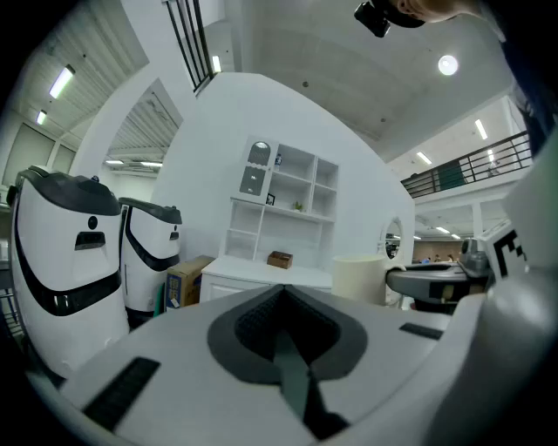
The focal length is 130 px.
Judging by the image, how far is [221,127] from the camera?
1390 mm

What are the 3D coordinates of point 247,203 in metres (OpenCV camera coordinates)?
(-0.276, -0.161, 1.070)

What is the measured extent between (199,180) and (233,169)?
0.413 meters

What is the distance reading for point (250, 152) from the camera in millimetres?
1082

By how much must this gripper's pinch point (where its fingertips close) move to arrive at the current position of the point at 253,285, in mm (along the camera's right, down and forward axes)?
(-160, 299, 578)

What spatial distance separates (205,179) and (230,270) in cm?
111.1

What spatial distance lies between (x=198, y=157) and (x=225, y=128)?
0.508 meters

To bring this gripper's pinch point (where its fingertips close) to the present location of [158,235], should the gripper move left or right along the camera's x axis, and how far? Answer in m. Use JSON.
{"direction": "left", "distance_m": 0.910}

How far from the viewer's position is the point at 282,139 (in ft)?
4.857

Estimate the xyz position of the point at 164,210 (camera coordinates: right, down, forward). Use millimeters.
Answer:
(-914, -97, 838)

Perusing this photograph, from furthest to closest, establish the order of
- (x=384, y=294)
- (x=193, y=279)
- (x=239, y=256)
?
(x=239, y=256) > (x=193, y=279) > (x=384, y=294)

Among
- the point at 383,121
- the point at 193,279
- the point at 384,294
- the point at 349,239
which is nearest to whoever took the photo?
the point at 384,294

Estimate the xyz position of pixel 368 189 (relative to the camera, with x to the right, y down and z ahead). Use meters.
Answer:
(1.230, -0.466, 1.616)

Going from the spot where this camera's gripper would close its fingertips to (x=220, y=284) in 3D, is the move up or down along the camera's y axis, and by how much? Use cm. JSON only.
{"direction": "down", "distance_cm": 29.0}

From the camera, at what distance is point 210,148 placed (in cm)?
135.9

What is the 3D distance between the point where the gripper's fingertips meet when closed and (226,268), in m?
0.783

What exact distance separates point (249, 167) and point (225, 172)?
18.61 inches

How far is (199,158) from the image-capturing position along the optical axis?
52.52 inches

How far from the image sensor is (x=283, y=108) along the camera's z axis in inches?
60.02

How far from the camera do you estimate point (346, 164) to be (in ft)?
5.216

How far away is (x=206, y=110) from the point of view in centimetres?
137.9

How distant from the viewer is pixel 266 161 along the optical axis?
1106 mm

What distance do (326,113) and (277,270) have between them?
228.2 centimetres

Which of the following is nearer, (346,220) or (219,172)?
(219,172)

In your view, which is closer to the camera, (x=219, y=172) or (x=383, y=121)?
(x=219, y=172)

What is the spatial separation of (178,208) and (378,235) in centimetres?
257.6

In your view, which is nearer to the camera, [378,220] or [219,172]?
[219,172]
